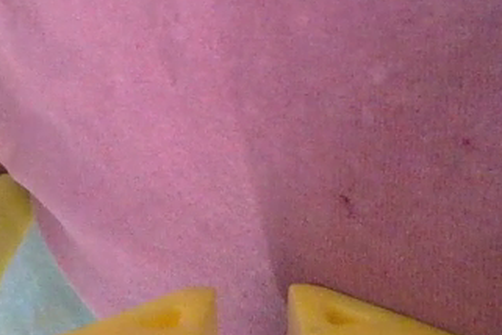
Q: Compared with the jaws, is the maroon cloth near (351,3) on the left or the right?
A: Right, judging by the image.
Q: Along the approach direction, how far must the gripper still advance to reach the maroon cloth near (351,3)? Measure in centimeters.
A: The maroon cloth near (351,3) is 0.9 cm ahead.
